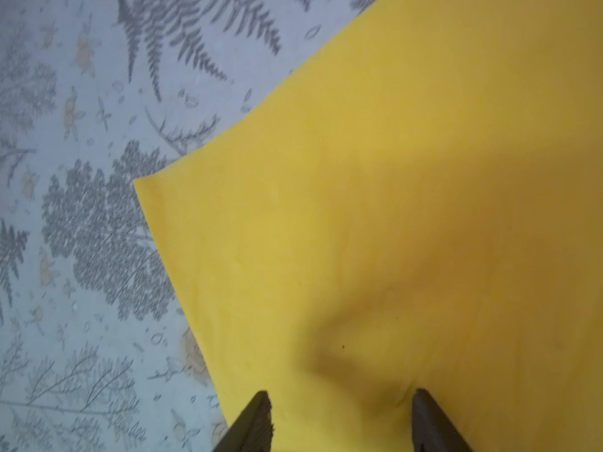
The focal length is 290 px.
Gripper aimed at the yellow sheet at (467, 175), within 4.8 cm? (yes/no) no
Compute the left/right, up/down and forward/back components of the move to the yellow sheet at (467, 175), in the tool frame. right by 4.2 cm, up by 6.6 cm, forward by 2.9 cm
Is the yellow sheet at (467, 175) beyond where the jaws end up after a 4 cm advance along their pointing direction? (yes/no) no
